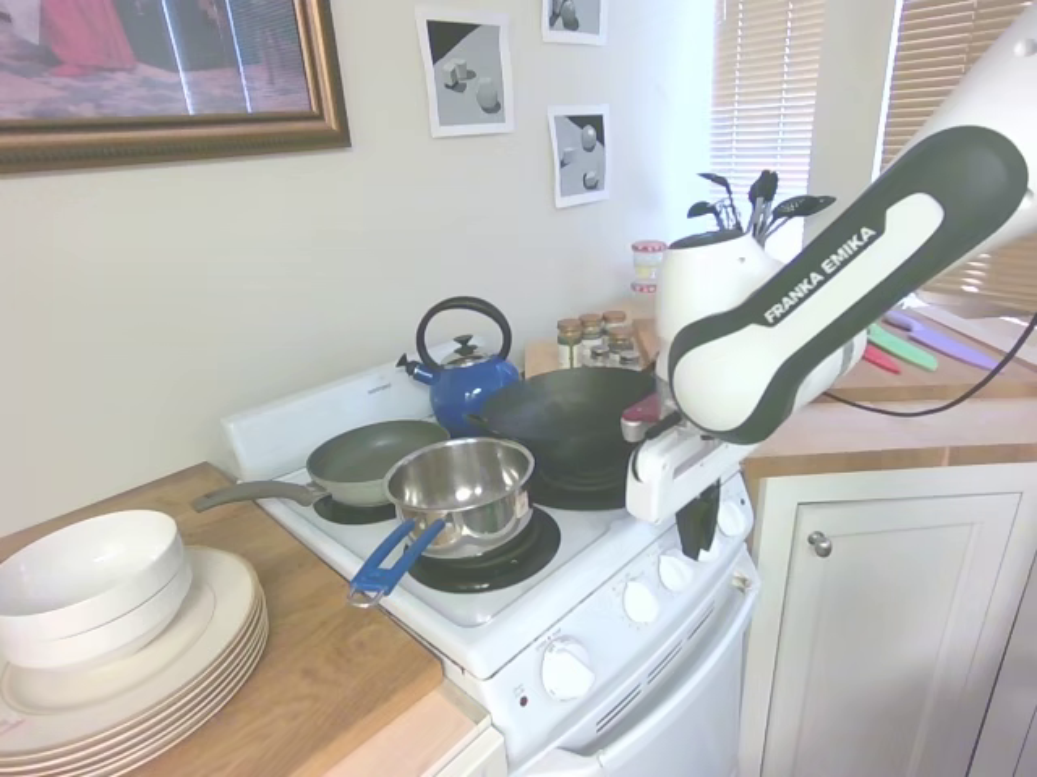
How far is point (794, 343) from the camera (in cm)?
41.2
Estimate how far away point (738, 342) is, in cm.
43.6
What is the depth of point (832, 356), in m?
0.475
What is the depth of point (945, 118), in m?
0.347
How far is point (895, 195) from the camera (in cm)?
35.3
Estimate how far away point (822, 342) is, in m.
0.401
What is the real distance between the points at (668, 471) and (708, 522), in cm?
13.5
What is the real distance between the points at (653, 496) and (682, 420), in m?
0.077
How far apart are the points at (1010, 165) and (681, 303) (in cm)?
25.7
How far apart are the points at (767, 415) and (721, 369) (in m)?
0.044
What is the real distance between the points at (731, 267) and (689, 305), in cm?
4.6
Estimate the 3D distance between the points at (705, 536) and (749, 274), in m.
0.309
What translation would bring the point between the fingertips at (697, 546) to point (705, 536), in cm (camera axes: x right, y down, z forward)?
0.6, -1.3, -1.0
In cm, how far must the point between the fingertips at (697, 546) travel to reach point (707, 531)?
2.5
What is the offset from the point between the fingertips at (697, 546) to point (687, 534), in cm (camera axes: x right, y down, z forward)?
-1.5, -1.6, -1.6
